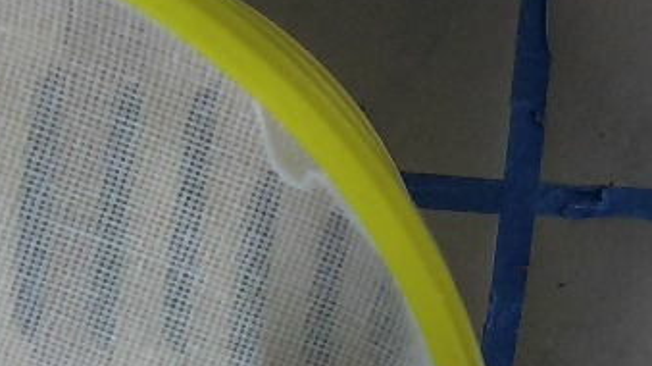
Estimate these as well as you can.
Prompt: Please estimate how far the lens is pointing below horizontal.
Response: ~81 degrees

